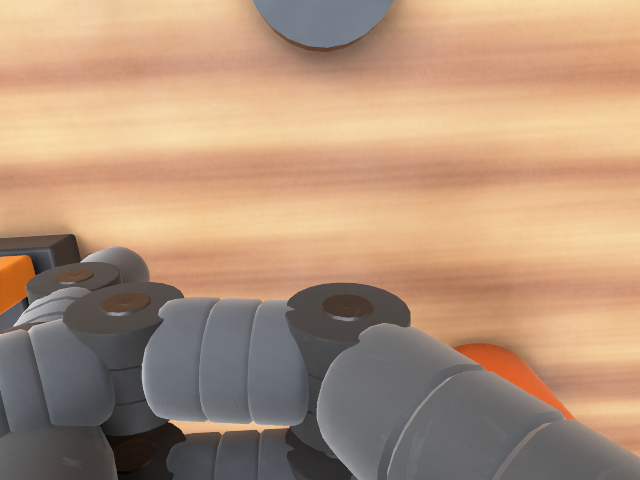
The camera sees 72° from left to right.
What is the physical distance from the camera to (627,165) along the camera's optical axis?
0.21 m

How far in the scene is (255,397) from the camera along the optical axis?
0.07 meters

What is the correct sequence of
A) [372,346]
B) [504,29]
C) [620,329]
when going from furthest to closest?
[620,329]
[504,29]
[372,346]

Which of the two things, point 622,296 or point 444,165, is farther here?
point 622,296

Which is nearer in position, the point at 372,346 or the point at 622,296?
the point at 372,346

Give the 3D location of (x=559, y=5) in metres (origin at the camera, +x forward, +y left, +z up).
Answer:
(0.185, -0.100, 0.098)

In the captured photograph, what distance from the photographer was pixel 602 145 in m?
0.20

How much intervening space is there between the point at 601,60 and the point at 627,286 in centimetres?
11.2

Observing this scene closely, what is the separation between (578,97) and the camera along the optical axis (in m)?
0.20

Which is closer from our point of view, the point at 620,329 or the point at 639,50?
the point at 639,50

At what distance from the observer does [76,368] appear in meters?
0.07

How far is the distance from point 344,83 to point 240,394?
15.4cm

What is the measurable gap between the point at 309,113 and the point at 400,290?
97 millimetres

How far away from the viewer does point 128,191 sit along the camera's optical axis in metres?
0.21

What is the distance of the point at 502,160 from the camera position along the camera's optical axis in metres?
0.20

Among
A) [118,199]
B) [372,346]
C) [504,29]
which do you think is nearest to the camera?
[372,346]

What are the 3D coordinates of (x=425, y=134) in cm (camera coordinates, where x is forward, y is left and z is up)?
(20.1, -4.8, 4.8)

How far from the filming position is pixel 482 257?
220 millimetres

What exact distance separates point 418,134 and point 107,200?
14.7 centimetres

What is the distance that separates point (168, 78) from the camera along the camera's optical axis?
19.2cm

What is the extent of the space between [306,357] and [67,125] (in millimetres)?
179

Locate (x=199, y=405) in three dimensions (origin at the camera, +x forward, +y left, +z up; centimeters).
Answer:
(7.7, 2.1, -2.9)

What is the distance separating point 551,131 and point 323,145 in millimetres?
104
